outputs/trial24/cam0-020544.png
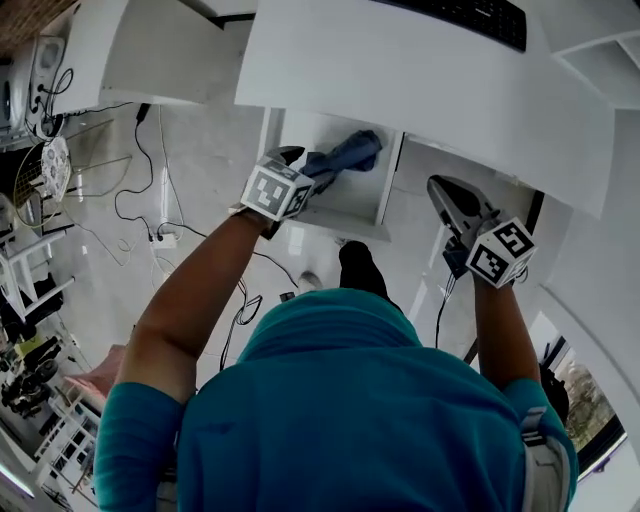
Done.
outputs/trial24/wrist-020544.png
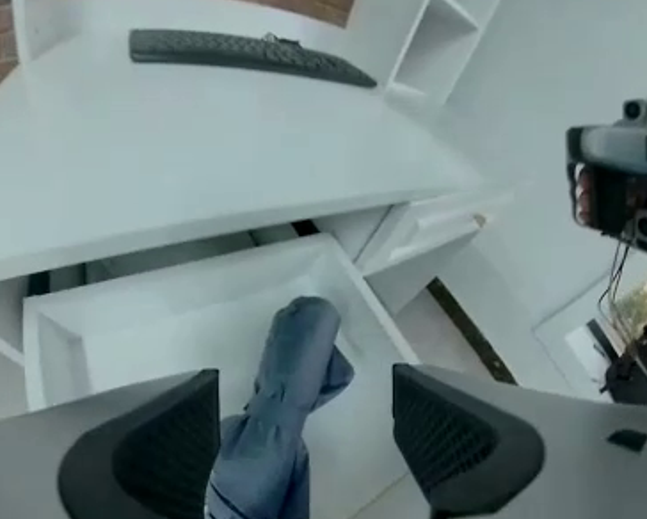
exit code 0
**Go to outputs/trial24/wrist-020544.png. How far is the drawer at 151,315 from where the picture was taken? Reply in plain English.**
Estimated at 25.8 centimetres.

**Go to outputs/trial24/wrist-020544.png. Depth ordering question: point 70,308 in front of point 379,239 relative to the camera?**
Yes.

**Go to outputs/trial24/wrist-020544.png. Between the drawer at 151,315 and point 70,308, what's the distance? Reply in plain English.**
They're about 8.5 centimetres apart.

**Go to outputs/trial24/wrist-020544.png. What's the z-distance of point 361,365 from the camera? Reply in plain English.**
31.9 centimetres, roughly.

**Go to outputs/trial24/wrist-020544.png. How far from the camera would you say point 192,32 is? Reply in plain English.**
It's about 32.8 centimetres away.

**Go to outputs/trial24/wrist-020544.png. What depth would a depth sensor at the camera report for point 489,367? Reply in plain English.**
Maybe 111.0 centimetres.

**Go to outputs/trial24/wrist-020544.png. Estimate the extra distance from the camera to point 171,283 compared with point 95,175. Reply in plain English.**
Approximately 11.1 centimetres.

